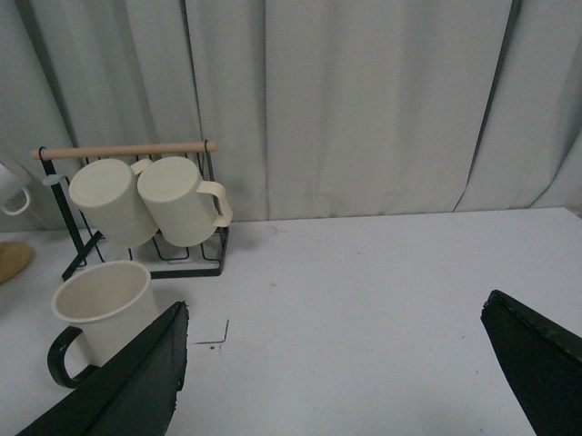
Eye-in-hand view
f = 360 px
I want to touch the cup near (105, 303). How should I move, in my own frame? Travel 8.8in left, 8.7in down and 9.4in forward.
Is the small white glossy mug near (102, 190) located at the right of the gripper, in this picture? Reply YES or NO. NO
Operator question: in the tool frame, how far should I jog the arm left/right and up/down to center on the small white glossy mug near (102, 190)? You'd move 9.0in left and 4.3in down.
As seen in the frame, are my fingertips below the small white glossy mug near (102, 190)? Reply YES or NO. YES.
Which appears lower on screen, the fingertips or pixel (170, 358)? In the picture, pixel (170, 358) appears lower than the fingertips.
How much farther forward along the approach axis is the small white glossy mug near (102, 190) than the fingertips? Around 12.0in forward.
